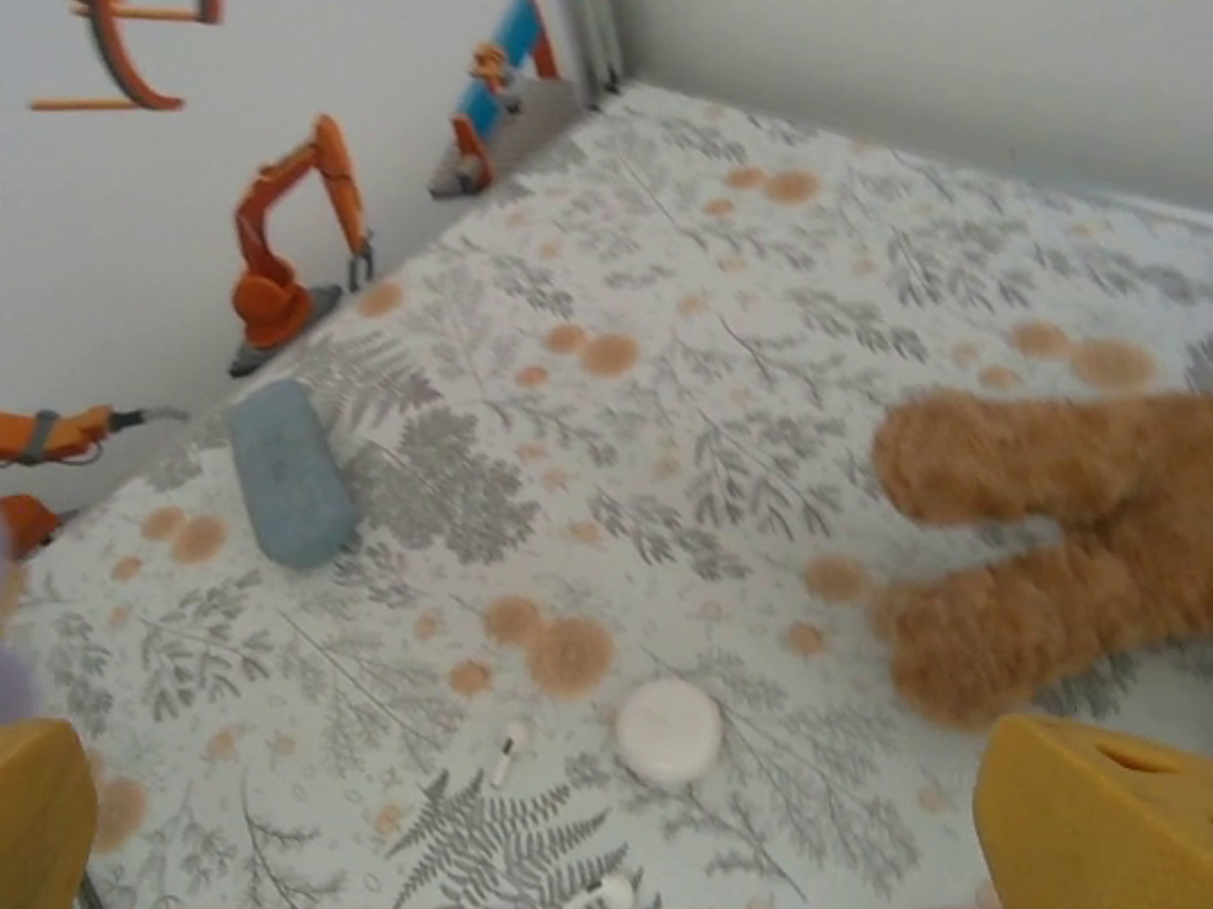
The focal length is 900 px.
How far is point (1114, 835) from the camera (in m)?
0.074
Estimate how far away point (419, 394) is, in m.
0.640
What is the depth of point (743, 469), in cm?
52.0
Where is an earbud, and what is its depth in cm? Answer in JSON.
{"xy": [614, 894], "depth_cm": 38.5}
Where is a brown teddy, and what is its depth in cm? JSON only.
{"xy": [1145, 476], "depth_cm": 36.7}
